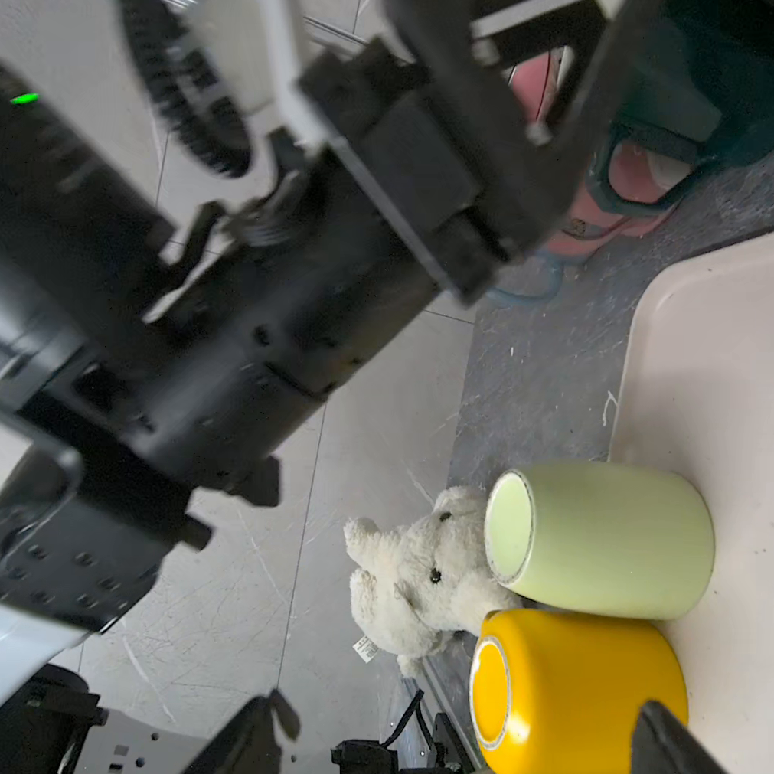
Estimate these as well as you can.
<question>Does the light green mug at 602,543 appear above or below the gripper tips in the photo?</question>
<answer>above</answer>
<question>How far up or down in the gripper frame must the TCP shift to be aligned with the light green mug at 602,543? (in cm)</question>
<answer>7.6 centimeters down</answer>
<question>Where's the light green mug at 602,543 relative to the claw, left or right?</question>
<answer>right</answer>
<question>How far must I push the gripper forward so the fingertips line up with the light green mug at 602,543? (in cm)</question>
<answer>about 14.2 centimeters</answer>
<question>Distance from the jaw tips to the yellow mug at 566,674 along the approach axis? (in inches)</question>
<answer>about 4.6 inches</answer>
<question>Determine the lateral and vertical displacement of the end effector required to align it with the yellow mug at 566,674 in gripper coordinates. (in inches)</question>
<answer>2.3 inches to the right / 5.2 inches down</answer>
